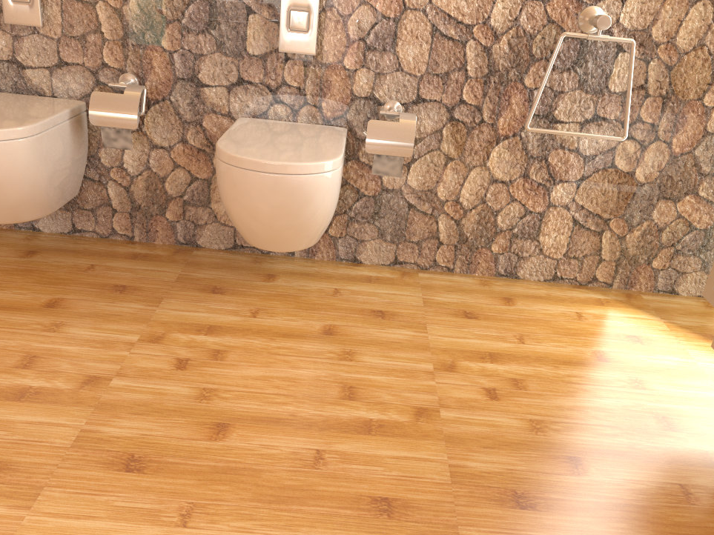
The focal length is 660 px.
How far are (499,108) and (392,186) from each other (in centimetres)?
44

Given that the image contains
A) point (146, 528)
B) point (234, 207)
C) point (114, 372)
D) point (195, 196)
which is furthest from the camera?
point (195, 196)

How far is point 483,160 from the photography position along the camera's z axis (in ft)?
7.41

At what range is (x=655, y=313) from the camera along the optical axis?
2325 mm

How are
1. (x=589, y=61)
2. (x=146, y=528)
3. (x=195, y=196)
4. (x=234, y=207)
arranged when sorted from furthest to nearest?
(x=195, y=196)
(x=589, y=61)
(x=234, y=207)
(x=146, y=528)

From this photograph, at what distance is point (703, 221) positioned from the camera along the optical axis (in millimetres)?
2338

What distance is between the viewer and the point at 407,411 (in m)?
1.66

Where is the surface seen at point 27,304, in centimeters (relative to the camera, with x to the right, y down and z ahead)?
(-98, 11, 195)

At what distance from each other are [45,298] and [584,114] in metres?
1.82

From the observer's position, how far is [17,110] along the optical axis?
1985mm

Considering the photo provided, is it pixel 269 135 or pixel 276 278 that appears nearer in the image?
pixel 269 135

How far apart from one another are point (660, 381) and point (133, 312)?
1.56 metres

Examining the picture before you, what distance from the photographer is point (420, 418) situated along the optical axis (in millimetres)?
1639

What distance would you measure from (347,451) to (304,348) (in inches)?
17.5

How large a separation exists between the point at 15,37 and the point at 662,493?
7.48 feet

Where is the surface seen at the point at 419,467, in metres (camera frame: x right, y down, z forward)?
(0.14, 0.45, 1.47)

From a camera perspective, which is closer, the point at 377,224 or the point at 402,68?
the point at 402,68

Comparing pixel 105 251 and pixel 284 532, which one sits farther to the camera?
pixel 105 251

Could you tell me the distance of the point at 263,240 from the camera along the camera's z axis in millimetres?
1986

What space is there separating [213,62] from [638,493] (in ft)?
5.71

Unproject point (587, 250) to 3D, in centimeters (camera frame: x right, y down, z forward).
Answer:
(83, -6, 239)

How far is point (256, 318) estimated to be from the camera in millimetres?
2007

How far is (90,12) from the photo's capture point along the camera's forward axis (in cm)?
209
